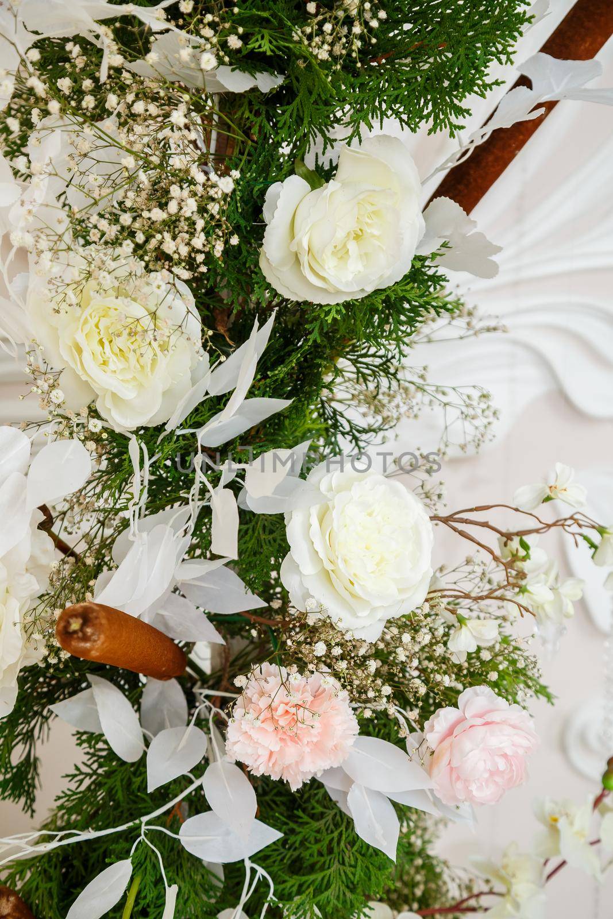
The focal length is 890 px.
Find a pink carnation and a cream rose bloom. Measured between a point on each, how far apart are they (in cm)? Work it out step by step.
Pink carnation: pixel (290, 725), depth ≈ 53.1 cm
Cream rose bloom: pixel (118, 341), depth ≈ 49.9 cm
Offset in the image plane ≈ 24.5 cm
Depth offset = 53.1 - 49.9 = 3.2 cm
Straight-line distance = √(offset in the image plane² + depth offset²) = √(24.5² + 3.2²) = 24.7 cm
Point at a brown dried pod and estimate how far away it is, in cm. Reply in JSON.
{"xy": [119, 641], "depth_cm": 46.4}
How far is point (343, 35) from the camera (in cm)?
48.1
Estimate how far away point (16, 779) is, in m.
0.669
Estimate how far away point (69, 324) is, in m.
0.498
